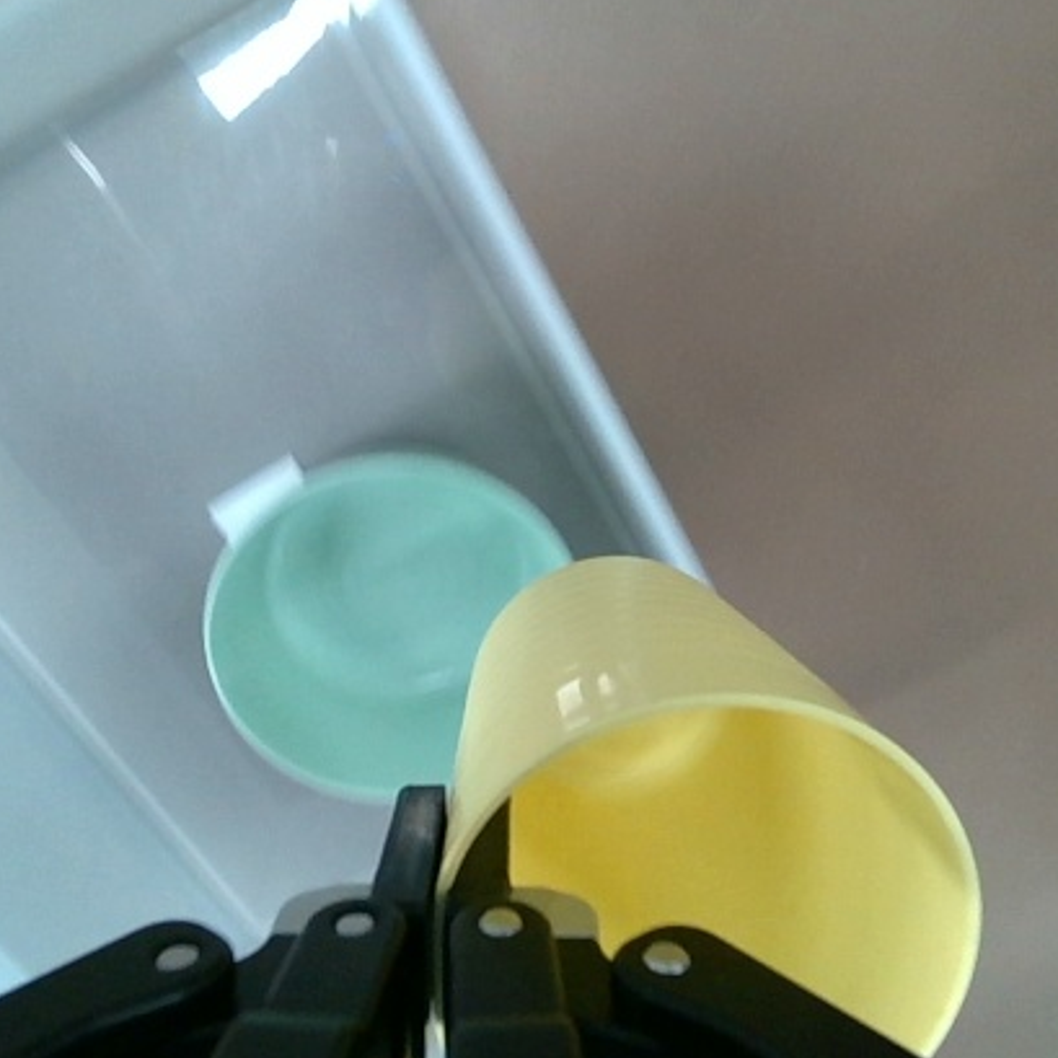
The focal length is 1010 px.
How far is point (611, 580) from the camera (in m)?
0.194
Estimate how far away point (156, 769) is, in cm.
38.0
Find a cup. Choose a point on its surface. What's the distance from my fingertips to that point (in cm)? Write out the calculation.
Where the fingertips would meet: pixel (452, 845), depth ≈ 16.4 cm
Cup: pixel (347, 609), depth ≈ 36.5 cm
Ahead = object depth − fingertip depth = 36.5 − 16.4 = 20.1 cm
Right of the fingertips ≈ -5.0 cm
Down from the fingertips ≈ -1.0 cm
Total distance = √(ahead² + right² + down²) = √(20.1² + (-5.0)² + (-1.0)²) = 20.7 cm
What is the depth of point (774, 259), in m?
0.337
